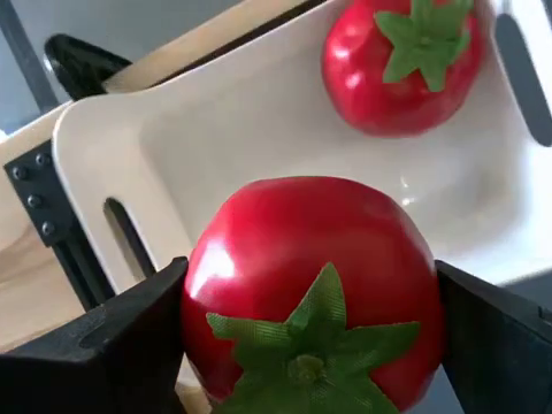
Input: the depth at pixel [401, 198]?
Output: 0.219 m.
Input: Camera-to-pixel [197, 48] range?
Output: 0.224 m.
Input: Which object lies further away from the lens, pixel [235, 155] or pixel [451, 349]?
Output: Pixel [235, 155].
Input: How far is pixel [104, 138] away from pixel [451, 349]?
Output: 0.193 m.
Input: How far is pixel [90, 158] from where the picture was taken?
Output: 0.198 m.
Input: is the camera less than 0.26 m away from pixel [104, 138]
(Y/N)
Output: Y.
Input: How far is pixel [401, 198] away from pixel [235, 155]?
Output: 0.102 m.
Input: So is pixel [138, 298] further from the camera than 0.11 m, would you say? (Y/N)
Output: N.
